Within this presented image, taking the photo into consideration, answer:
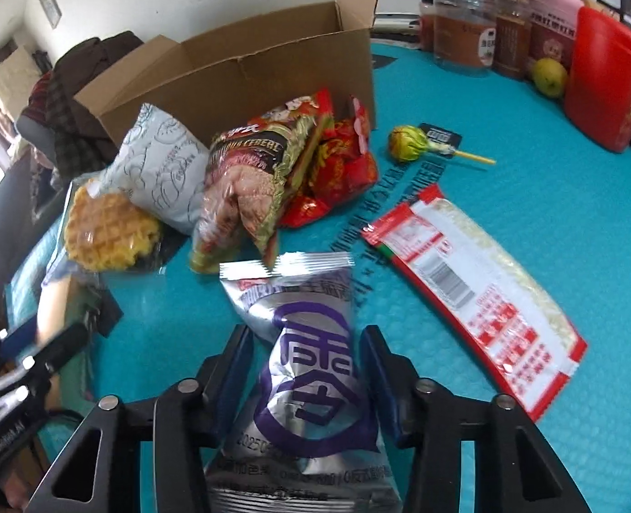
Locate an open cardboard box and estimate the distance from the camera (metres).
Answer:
(240, 69), 0.149 metres

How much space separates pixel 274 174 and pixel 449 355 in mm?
113

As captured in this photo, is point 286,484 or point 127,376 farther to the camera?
point 127,376

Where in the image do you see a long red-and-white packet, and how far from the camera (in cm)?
[473, 292], 11.6 cm

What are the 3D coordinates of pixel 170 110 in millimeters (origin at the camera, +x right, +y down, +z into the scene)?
(-108, -110, 170)

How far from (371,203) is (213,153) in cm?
9.7

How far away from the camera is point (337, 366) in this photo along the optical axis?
91 mm

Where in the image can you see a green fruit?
(549, 76)

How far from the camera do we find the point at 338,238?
156 mm

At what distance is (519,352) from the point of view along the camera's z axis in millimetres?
97

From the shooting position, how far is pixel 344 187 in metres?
0.143

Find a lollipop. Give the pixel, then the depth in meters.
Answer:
[409,144], 0.164 meters

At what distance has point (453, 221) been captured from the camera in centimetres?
13.8

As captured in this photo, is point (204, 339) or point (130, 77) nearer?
point (204, 339)

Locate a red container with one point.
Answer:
[605, 83]

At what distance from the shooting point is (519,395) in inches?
3.48

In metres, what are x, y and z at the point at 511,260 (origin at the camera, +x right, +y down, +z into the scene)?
(0.101, 0.002, 0.119)

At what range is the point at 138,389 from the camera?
125 mm

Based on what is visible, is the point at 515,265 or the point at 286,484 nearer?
the point at 286,484

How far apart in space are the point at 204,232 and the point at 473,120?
0.765 ft

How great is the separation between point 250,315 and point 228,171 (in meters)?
0.065

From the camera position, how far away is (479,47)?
0.697 ft
